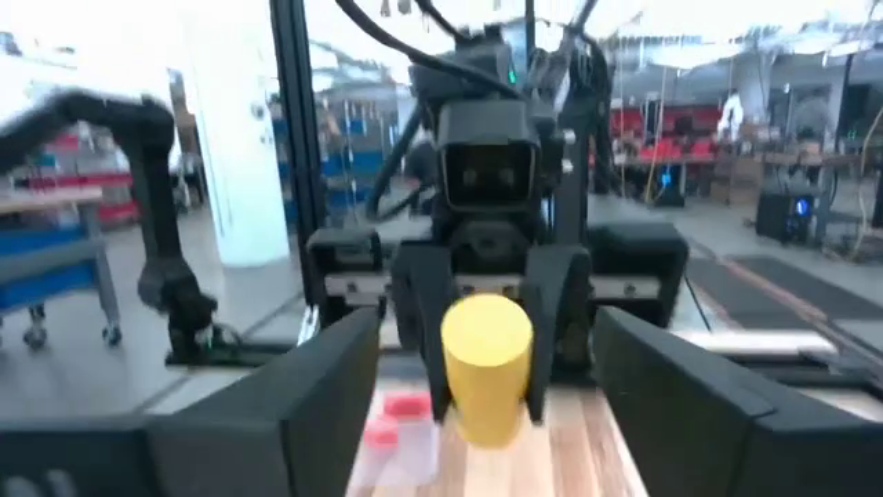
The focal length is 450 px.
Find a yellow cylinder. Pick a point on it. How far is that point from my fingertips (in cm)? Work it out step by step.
Where the fingertips would meet: at (490, 328), depth ≈ 10.9 cm
Yellow cylinder: at (486, 323), depth ≈ 14.9 cm
Forward = object depth - fingertip depth = 14.9 - 10.9 = 4.0 cm
Right of the fingertips ≈ 0.3 cm
Down from the fingertips ≈ 0.5 cm
Total distance = √(forward² + right² + down²) = √(4.0² + 0.3² + 0.5²) = 4.0 cm
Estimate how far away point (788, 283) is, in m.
3.448
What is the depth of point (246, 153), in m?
3.910
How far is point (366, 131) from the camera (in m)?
4.632
